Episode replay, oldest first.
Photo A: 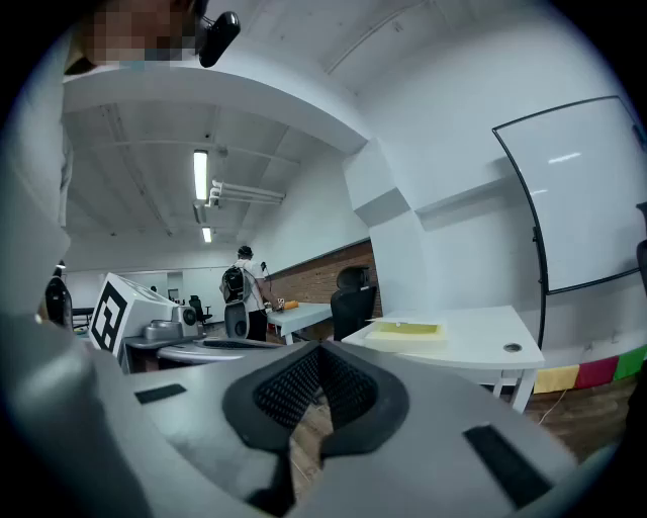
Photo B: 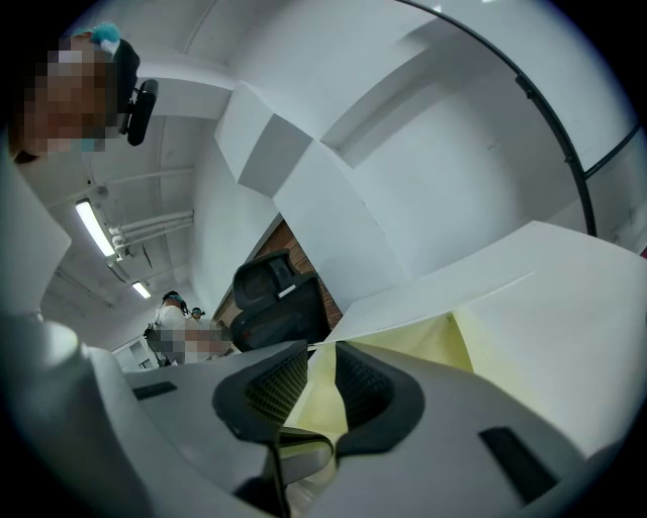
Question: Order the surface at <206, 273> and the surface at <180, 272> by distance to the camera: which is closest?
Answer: the surface at <206, 273>

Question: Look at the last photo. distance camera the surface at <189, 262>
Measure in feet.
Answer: 10 ft

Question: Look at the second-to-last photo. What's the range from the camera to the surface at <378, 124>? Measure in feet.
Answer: 4 ft

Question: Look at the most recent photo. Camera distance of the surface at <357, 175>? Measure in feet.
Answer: 2 ft

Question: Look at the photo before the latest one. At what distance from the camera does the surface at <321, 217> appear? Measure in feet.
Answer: 6 ft

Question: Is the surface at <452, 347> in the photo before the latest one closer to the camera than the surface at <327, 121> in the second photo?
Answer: yes

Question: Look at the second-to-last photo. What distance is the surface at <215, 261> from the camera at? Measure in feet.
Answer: 15 ft

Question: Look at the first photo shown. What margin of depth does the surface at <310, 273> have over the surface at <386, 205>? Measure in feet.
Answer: 4 ft

